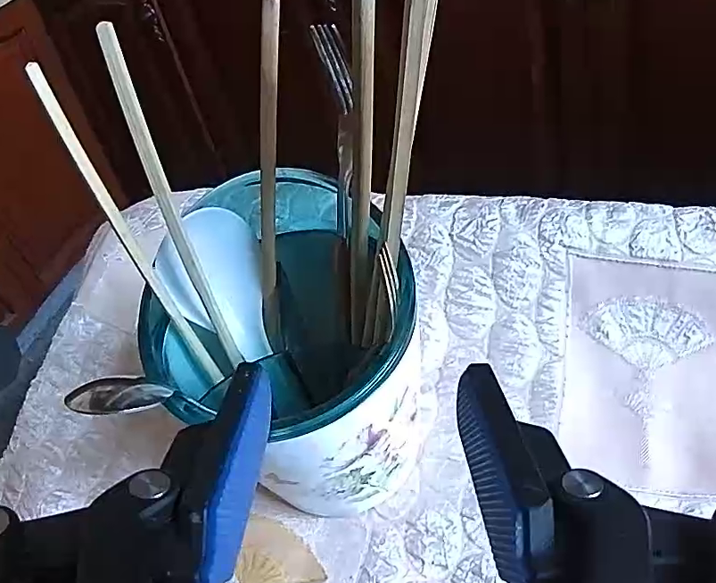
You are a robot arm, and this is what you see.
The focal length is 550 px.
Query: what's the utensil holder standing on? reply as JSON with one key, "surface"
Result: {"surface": "pale quilted tablecloth"}
Query: Could you estimate how far the white spoon near (217, 260) is from the camera? In centimetres, please. Use a full sentence.
Result: The camera sees the white spoon near (217, 260) at a depth of 25 cm.
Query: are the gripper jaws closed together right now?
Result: no, they're open
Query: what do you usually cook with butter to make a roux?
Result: flour
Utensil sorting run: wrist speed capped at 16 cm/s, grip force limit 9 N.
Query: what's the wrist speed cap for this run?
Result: The wrist speed cap is 16 cm/s.
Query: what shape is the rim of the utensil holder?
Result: The rim is round.
Query: Looking at this photo, would you say the spot at (147, 84) is nearer to the camera than the white flowered utensil holder near (350, 456)? Yes or no?
Result: No
